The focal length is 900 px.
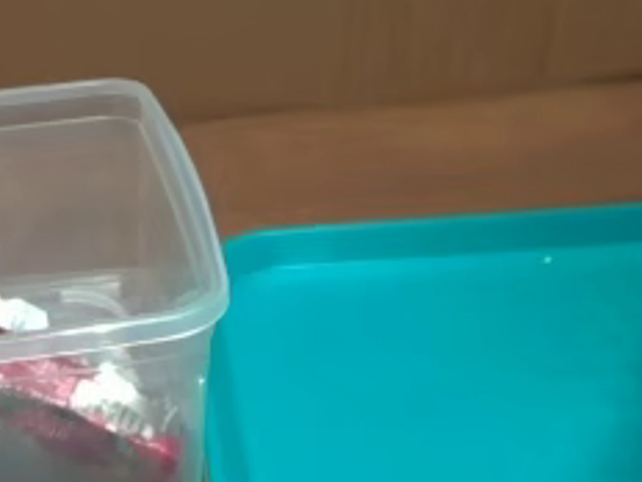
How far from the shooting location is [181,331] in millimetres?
241

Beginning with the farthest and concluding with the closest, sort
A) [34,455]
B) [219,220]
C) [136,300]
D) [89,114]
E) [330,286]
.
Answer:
1. [219,220]
2. [330,286]
3. [136,300]
4. [89,114]
5. [34,455]

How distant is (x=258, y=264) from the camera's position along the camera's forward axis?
44.8 centimetres

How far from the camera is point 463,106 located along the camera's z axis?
647mm

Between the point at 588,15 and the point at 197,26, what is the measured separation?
0.882ft

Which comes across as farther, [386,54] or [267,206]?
[386,54]

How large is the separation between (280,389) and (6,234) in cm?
14.5

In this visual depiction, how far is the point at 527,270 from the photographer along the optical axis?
45.9 centimetres

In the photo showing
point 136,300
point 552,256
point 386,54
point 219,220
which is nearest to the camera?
point 136,300

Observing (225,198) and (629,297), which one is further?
(225,198)

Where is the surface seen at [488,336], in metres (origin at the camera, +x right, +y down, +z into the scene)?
(0.070, 0.041, 0.412)

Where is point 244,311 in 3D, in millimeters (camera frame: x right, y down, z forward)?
(-37, 33, 419)

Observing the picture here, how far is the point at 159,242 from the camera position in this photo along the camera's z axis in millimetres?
340

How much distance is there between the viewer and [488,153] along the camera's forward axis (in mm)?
587

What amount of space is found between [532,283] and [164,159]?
0.670 ft

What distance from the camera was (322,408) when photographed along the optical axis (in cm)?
36.7

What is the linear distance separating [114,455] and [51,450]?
0.063 ft

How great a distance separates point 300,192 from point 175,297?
0.773 feet

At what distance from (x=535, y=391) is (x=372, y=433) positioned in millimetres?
72

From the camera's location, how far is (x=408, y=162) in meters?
0.572

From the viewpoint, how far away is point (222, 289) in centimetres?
25.4

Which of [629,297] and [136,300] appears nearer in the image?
[136,300]

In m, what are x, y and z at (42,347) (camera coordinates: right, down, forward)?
(-0.074, 0.029, 0.231)
